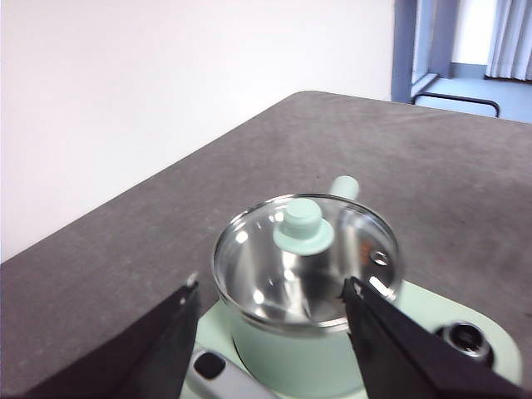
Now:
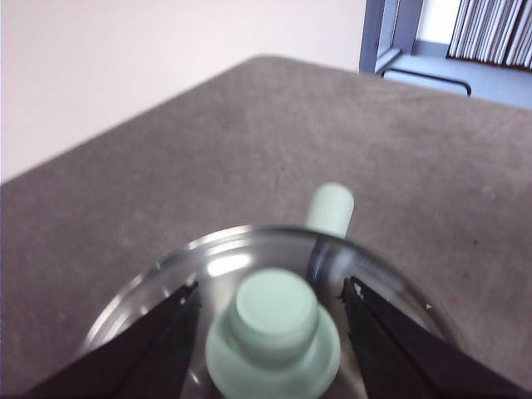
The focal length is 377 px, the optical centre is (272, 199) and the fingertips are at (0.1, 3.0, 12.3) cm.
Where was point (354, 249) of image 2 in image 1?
[349, 202]
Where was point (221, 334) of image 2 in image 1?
[279, 229]
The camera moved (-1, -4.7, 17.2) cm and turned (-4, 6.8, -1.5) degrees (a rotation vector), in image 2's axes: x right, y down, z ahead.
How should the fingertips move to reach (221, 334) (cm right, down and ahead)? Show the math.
In image 1: (279, 229)
Lens distortion: small
Corrected for the turn = (279, 229) rotated by (4, -6.8, 1.5) degrees = (234, 202)
Disparity in y = 202 - 334 = -132 px
Pixels from centre = 202 - 199 = 3 px
Depth = (focal length · move down - pixels from centre · move ahead) / disparity = (377 · (-4.7) - 3 · 17.2) / (-132) = (-1771.9 - 51.6) / (-132) = -1823.5 / (-132) = 13.8 cm
Right of the camera = (x - centre x) · depth / focal length = (221 - 272) · 13.8 / 377 = -1.9 cm
Down from the camera = (y - centre y) · depth / focal length = (334 - 199) · 13.8 / 377 = 4.9 cm
From the fingertips = (right, down, depth) - fingertips = (-1.9, 4.9, 13.8) - (0.1, 3.0, 12.3) = (-2.0, 1.9, 1.5) cm
Between the fingers? no
